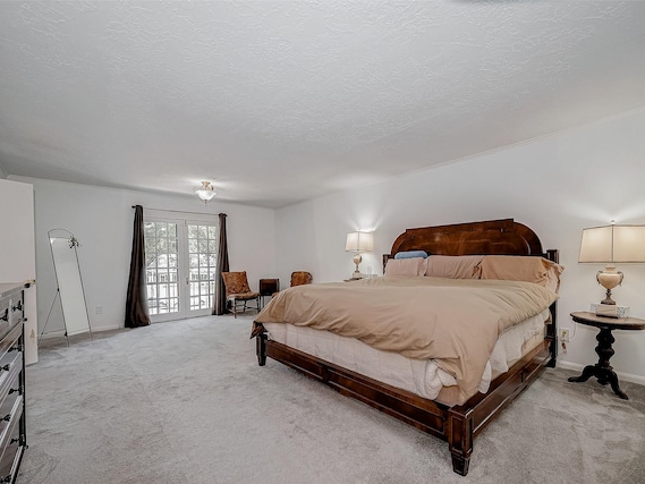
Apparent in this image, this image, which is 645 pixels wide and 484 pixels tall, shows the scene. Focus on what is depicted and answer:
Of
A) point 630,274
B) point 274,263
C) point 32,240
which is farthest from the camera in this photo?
point 274,263

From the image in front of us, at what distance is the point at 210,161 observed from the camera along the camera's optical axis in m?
3.83

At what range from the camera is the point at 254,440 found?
1932 mm

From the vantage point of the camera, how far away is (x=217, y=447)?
6.15 feet

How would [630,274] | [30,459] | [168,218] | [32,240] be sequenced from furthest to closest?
[168,218], [32,240], [630,274], [30,459]

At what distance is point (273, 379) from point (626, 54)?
361cm

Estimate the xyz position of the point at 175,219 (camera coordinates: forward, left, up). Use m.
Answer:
(5.89, 2.89, 0.45)

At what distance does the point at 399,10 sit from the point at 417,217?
10.3ft

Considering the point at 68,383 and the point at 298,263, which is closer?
the point at 68,383

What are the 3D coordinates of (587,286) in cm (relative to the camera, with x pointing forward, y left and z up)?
(297, -263, -44)

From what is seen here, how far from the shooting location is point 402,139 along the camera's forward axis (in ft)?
10.7

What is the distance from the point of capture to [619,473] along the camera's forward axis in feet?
5.21

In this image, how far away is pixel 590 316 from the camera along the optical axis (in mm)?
2591

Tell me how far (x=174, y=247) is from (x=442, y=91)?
5392 millimetres

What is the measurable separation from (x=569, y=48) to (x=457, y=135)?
1.32m

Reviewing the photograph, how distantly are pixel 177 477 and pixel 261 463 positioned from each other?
1.45 feet

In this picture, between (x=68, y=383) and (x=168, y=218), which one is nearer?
(x=68, y=383)

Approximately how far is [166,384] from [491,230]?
152 inches

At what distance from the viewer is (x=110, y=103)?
2.41 metres

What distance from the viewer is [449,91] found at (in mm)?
2310

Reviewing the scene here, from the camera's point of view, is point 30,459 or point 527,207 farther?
point 527,207

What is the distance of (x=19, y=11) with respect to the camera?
1523 millimetres

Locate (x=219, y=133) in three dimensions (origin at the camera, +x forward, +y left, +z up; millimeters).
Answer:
(2988, 1026, 1085)
